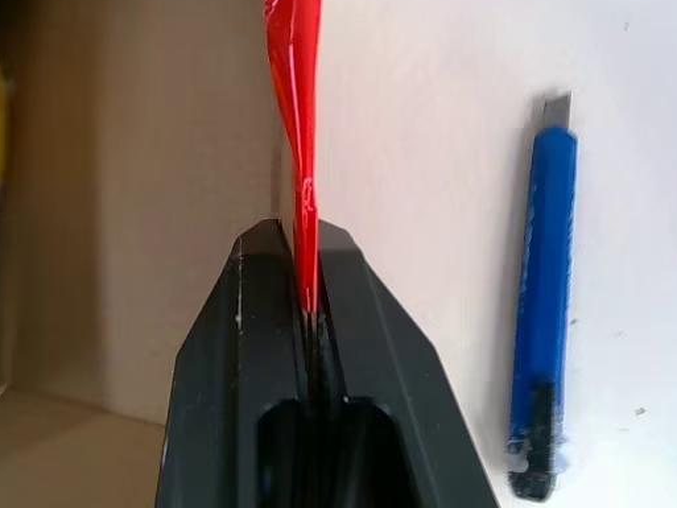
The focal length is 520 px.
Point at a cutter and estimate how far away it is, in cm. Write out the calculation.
Pixel: (541, 297)
Endpoints: (518, 296), (568, 299)
Apparent size = √((568 - 518)² + (299 - 296)²) = 50 px
Physical size ≈ 1.5 cm
Depth = focal length × physical size / apparent size = 520 × 1.5 / 50 = 15.6 cm
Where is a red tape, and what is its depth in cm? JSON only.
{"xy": [296, 99], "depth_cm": 6.9}
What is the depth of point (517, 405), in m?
0.161
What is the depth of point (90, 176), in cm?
16.9
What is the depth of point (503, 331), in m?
0.166
